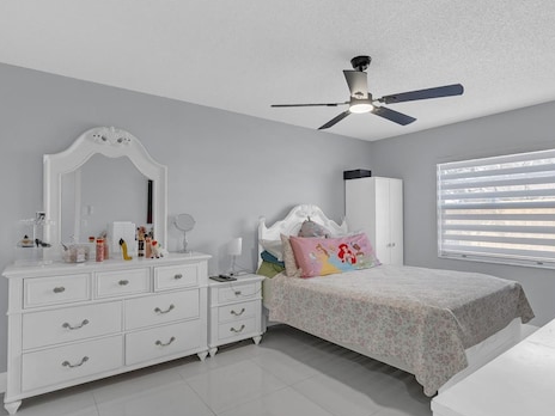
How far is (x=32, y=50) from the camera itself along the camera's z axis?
2509mm

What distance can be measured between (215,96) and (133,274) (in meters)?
1.82

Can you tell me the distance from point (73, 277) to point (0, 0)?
1.77 m

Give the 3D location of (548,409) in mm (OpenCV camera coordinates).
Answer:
(656, 488, 829)

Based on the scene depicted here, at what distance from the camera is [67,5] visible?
6.44 feet

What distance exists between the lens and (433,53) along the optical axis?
8.08 ft

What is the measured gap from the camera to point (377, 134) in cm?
496

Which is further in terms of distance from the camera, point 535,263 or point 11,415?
point 535,263

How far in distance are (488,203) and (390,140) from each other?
1653 mm

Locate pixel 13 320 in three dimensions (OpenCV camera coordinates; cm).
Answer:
(-176, 76, 236)

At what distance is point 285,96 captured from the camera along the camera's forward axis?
3.37m

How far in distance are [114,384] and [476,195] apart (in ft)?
14.0

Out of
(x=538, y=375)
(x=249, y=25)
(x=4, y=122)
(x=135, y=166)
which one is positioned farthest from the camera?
(x=135, y=166)

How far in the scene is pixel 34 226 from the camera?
280 centimetres

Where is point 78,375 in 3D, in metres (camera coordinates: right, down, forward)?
(-1.44, 1.22, 2.56)

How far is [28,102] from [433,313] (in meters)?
3.43

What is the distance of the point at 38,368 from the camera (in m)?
2.42

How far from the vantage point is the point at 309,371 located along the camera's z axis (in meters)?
2.94

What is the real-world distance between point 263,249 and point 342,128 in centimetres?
197

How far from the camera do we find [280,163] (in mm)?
4315

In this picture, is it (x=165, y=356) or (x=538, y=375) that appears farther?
(x=165, y=356)

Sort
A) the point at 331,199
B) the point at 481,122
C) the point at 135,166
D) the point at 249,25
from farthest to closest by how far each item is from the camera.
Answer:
the point at 331,199 > the point at 481,122 > the point at 135,166 > the point at 249,25

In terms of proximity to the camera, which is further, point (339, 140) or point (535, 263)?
point (339, 140)
